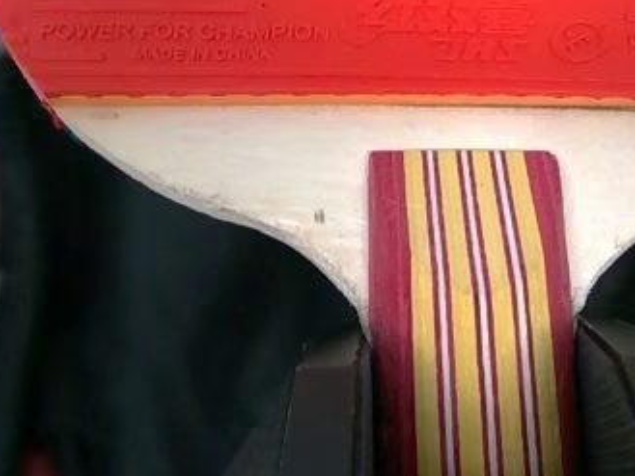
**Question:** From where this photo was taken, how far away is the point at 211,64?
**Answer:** about 10.5cm

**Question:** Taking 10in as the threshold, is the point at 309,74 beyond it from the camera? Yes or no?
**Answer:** no

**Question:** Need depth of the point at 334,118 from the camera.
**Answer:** about 10.4cm

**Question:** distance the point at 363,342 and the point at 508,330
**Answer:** about 1.7cm

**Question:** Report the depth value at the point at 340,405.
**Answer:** about 7.1cm

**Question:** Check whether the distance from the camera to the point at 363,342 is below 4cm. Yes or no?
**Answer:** no

